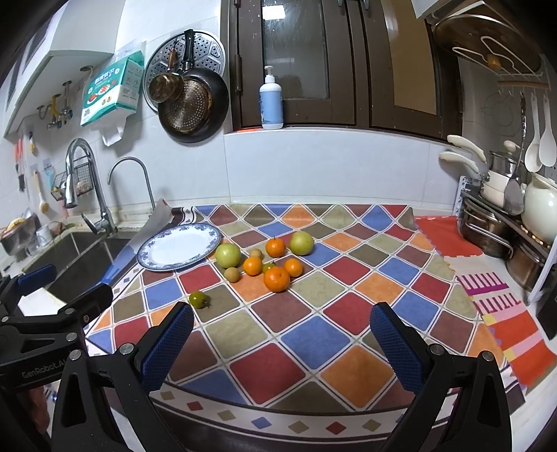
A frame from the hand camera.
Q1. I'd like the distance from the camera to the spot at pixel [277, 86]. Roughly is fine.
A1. 47cm

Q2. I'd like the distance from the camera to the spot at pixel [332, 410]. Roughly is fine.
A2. 17cm

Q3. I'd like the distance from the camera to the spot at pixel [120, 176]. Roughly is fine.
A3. 62cm

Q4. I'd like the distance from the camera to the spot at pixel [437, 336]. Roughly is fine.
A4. 23cm

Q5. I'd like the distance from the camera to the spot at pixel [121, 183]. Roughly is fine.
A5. 63cm

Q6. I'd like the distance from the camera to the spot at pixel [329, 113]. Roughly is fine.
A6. 54cm

